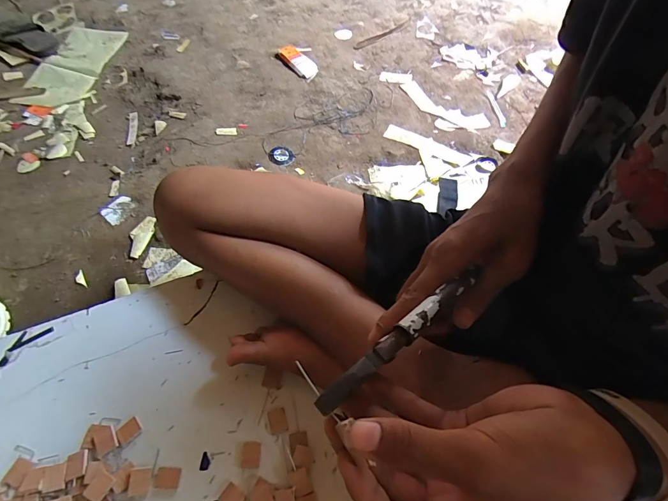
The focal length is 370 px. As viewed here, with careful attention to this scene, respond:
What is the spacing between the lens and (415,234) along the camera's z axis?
1.442ft

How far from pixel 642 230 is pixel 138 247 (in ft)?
2.285

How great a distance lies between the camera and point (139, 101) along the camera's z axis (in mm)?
922

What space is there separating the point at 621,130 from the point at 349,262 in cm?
26.8

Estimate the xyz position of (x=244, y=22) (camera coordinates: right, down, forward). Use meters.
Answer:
(-0.260, -0.663, 1.044)

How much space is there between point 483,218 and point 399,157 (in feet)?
1.731

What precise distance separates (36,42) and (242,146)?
809mm

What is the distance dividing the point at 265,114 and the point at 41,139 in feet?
1.813

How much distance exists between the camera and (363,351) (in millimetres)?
396

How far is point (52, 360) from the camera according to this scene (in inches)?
17.78

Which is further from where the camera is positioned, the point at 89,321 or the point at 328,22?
the point at 328,22

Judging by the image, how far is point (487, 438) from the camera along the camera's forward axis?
18.3 centimetres

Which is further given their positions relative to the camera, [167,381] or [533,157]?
[167,381]

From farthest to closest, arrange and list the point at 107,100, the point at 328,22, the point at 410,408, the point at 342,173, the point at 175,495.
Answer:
1. the point at 328,22
2. the point at 107,100
3. the point at 342,173
4. the point at 175,495
5. the point at 410,408

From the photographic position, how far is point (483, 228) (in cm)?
28.7

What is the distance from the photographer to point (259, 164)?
76.1 centimetres

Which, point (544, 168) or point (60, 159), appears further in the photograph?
point (60, 159)

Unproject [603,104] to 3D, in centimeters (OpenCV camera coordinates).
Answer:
(17.4, -9.4, 24.0)

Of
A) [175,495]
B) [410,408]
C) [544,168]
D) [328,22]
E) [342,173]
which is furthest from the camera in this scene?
[328,22]

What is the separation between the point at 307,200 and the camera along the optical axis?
0.440m

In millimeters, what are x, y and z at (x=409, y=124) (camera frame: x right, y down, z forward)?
(172, -291, 843)

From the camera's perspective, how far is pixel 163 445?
41.0 centimetres

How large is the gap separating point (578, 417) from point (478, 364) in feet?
0.525
